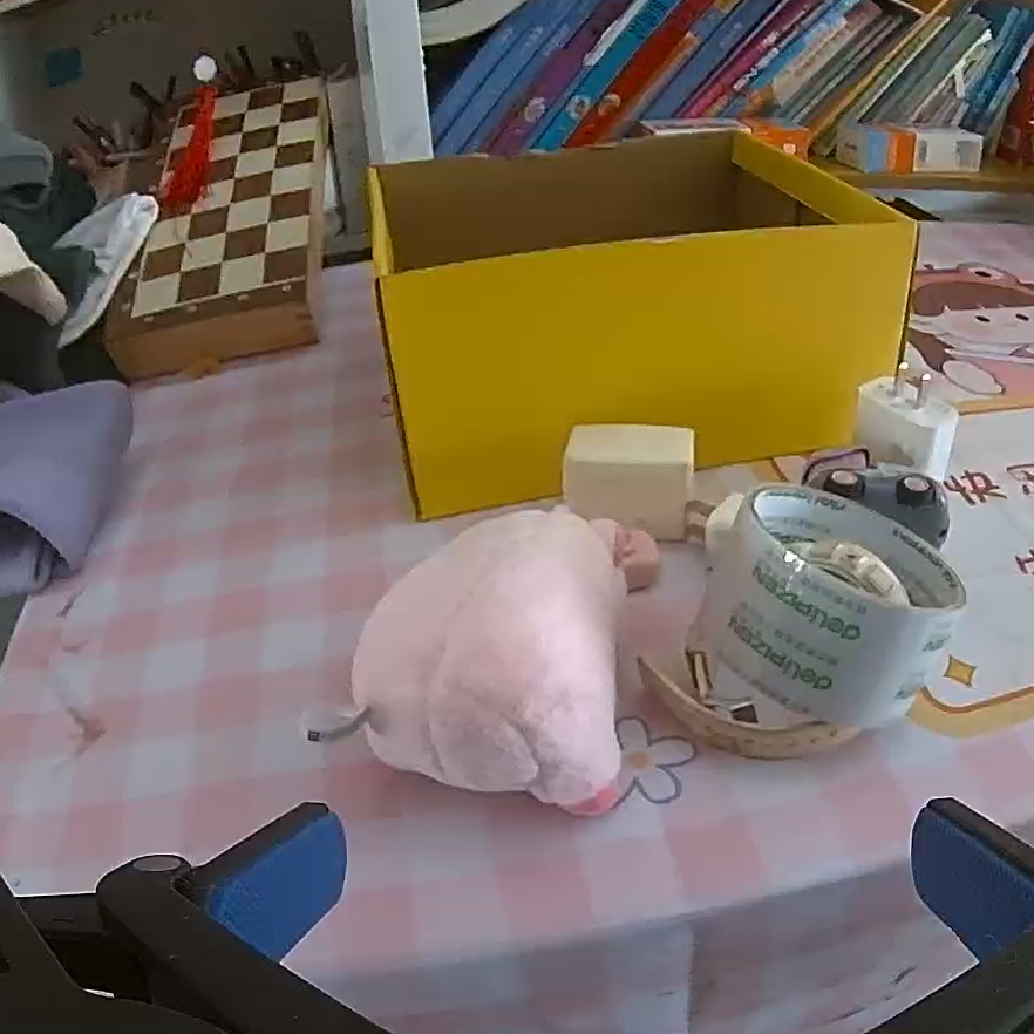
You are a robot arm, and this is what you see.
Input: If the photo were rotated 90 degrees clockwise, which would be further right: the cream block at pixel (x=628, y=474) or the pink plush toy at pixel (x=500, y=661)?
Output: the cream block
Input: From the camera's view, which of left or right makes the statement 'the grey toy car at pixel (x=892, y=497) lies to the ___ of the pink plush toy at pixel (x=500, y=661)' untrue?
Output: left
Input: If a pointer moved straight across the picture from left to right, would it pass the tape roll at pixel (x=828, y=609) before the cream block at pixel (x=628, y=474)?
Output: no
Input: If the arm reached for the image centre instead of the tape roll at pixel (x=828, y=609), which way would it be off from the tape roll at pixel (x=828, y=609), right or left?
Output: left
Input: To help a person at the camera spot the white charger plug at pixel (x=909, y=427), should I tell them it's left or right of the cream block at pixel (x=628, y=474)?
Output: right
